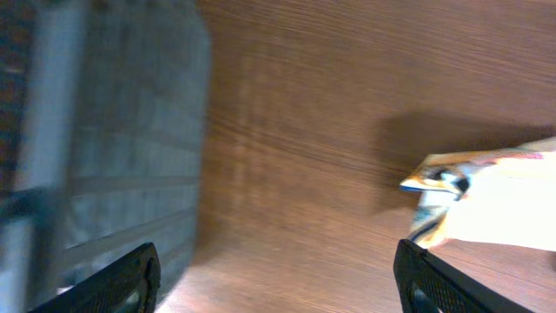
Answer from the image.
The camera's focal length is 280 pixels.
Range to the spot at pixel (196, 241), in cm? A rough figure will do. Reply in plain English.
Seen from the camera, the spot at pixel (196, 241) lies at a depth of 38 cm.
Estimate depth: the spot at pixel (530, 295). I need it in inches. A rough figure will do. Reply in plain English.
Relative to the camera, the spot at pixel (530, 295) sits at a depth of 13 in.
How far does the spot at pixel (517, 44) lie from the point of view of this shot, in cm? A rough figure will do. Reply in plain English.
From where the picture was taken, the spot at pixel (517, 44) is about 35 cm away.
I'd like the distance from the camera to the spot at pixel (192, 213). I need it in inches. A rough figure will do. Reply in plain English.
The spot at pixel (192, 213) has a depth from the camera of 14 in.
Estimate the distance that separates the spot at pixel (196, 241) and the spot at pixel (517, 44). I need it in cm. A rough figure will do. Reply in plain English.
A string stretched from the spot at pixel (196, 241) to the spot at pixel (517, 44) would measure 49 cm.
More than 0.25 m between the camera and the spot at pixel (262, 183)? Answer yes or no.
yes
